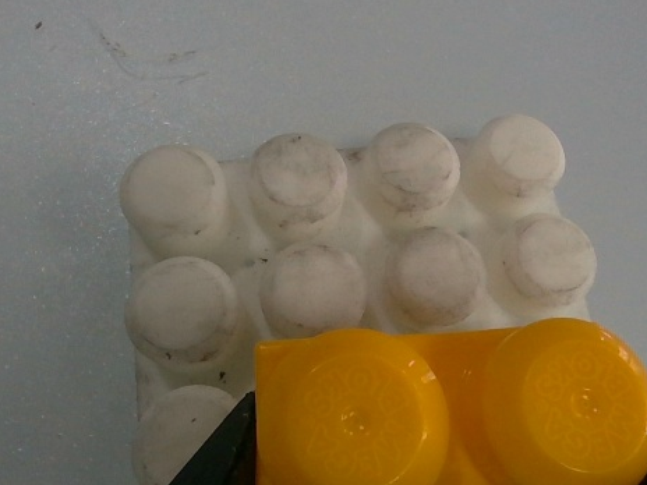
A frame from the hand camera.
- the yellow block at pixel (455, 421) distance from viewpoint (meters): 0.080
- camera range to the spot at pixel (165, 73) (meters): 0.187
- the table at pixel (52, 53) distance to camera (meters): 0.189
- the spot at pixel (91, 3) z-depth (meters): 0.197
